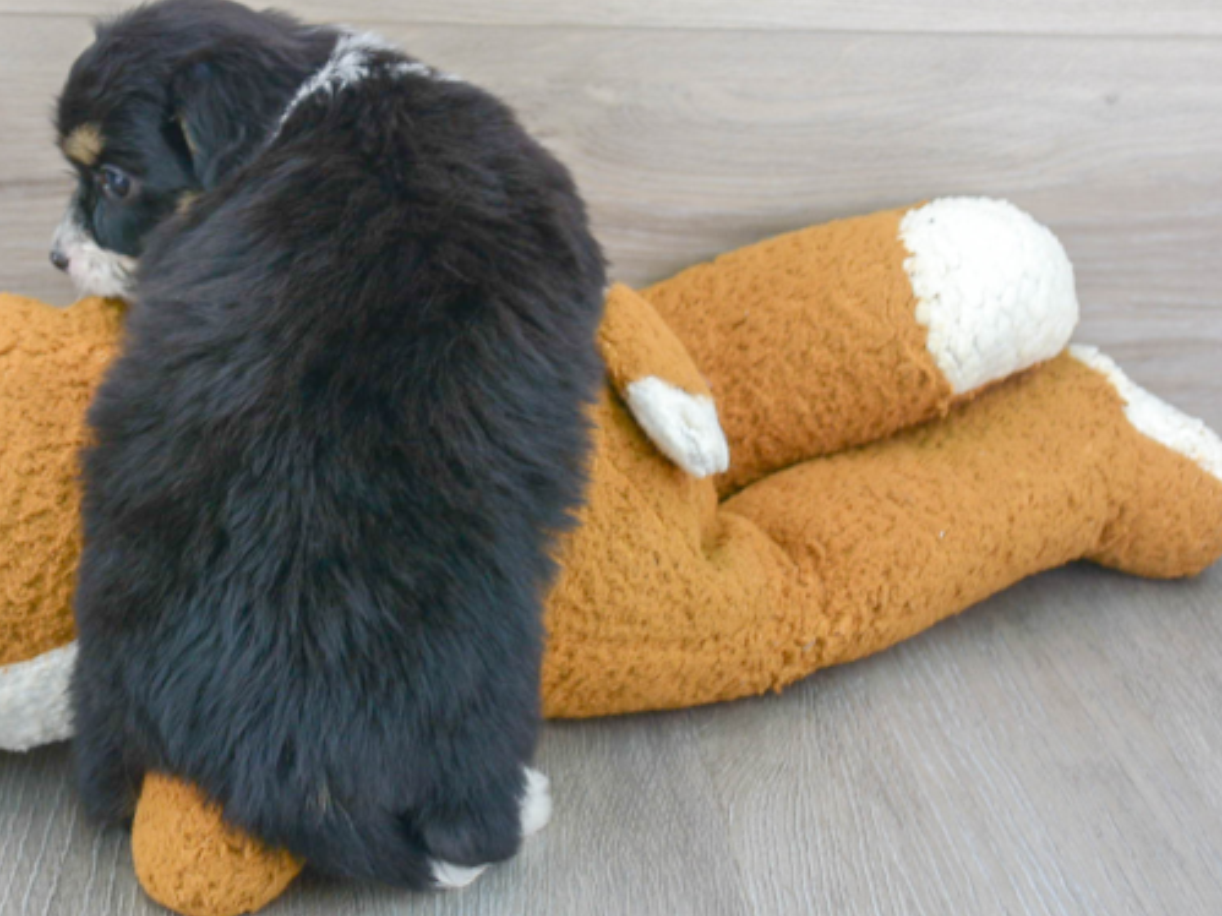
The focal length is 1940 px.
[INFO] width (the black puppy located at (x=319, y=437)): 165 millimeters
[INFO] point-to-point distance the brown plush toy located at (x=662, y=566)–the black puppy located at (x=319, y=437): 180 millimeters
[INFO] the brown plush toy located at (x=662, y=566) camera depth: 735 millimeters
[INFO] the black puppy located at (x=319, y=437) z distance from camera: 625 millimeters
